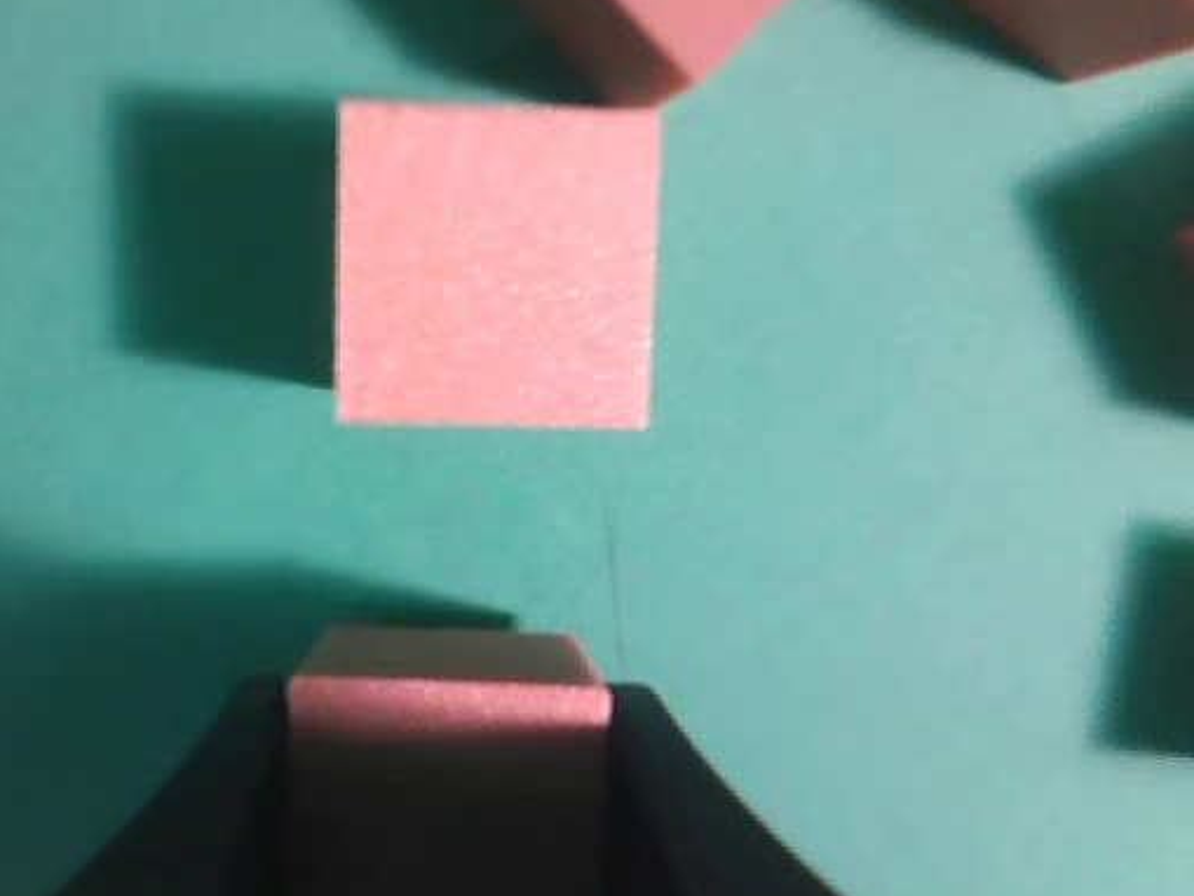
[request] how wide is the pink cube @ column 498, row 224, more than 2 inches? Answer yes or no.
[reply] No.
